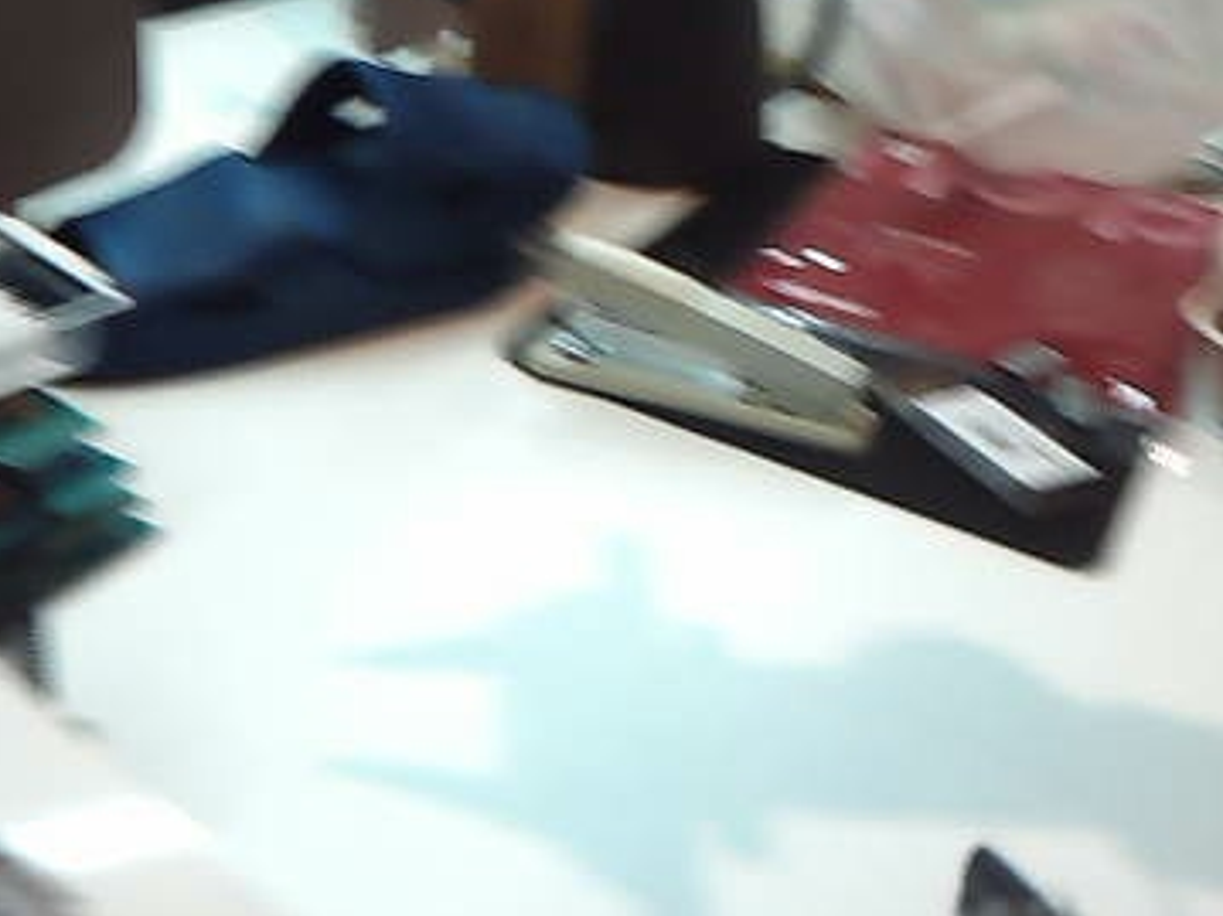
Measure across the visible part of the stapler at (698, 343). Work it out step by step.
Physical size ~ 5.8 cm
Edge pixels: (679, 410), (715, 289)
Size in pixels = sqrt((715 - 679)**2 + (410 - 289)**2) = 126 px
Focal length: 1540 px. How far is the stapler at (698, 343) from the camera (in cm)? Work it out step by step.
Distance from the camera = focal length * physical size / size in pixels = 1540 * 5.8 / 126 = 70.9 cm
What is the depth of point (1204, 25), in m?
0.95
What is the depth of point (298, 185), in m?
0.75
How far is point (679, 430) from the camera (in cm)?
70.6
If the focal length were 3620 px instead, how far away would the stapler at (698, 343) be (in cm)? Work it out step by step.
Distance from the camera = focal length * physical size / size in pixels = 3620 * 5.8 / 126 = 166.6 cm
